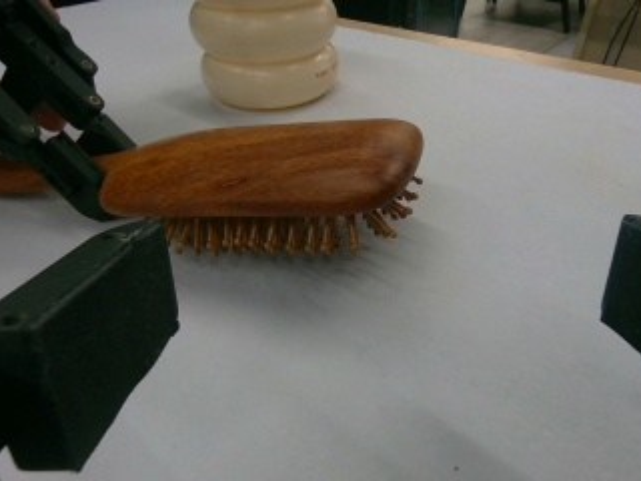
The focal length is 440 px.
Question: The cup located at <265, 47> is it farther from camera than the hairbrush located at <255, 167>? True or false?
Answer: true

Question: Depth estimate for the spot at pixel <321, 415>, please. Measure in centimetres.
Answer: roughly 13.7 cm

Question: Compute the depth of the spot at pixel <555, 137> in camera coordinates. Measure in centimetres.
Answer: roughly 26.4 cm

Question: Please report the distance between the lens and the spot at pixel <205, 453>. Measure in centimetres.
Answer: roughly 13.1 cm

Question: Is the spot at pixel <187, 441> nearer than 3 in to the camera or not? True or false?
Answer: false

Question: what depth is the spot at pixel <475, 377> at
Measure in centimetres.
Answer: roughly 14.2 cm

